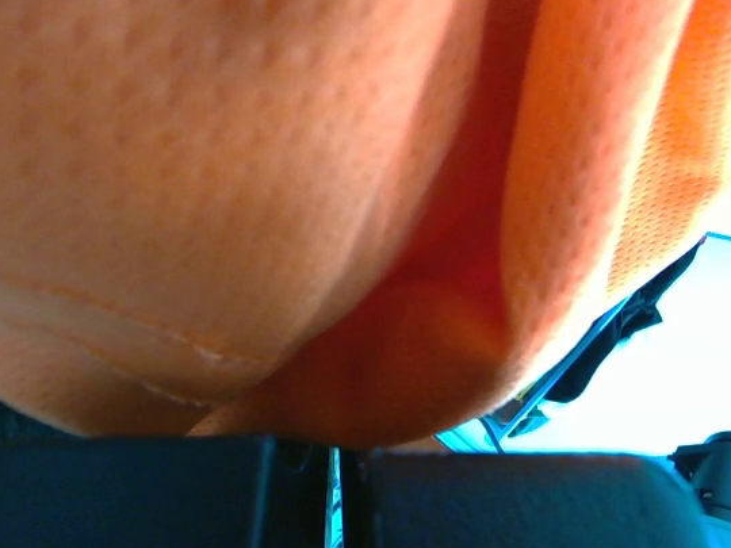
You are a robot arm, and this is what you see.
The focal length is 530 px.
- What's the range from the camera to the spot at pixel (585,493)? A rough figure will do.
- The camera is 3 cm from the spot at pixel (585,493).
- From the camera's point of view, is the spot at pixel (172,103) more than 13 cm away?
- No.
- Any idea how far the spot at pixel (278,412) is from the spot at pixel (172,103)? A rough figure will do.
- 5 cm
